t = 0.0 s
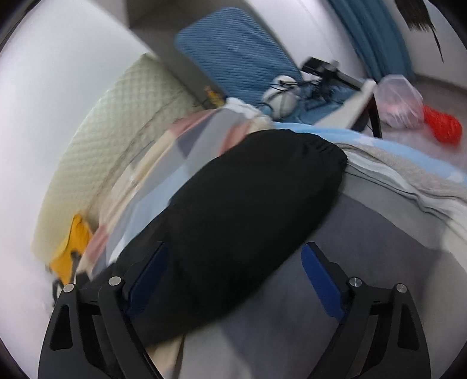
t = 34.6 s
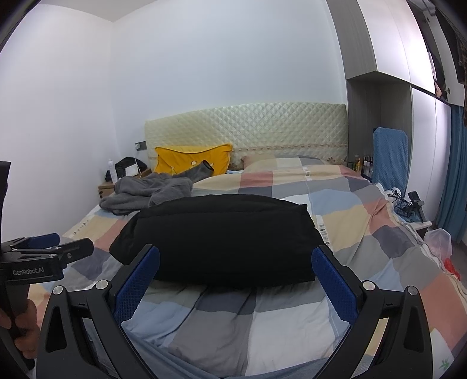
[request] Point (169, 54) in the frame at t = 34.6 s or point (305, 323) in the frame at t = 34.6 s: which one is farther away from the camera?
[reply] point (169, 54) in the frame at t = 34.6 s
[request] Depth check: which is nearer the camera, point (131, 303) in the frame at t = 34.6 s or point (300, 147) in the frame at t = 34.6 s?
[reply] point (131, 303) in the frame at t = 34.6 s
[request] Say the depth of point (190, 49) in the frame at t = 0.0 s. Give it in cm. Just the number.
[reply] 48.3
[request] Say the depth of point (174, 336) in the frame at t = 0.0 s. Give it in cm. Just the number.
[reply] 13.4
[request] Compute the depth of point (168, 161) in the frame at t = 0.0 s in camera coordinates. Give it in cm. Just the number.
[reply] 48.8
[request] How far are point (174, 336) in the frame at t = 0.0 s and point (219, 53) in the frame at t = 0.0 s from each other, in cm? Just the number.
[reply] 74.4
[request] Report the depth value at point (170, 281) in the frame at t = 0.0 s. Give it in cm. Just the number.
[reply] 13.6
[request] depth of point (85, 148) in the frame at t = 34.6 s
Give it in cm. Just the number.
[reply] 117.1
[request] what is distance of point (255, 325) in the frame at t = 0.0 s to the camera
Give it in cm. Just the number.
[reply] 11.8
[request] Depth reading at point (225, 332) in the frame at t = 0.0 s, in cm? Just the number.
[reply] 12.7
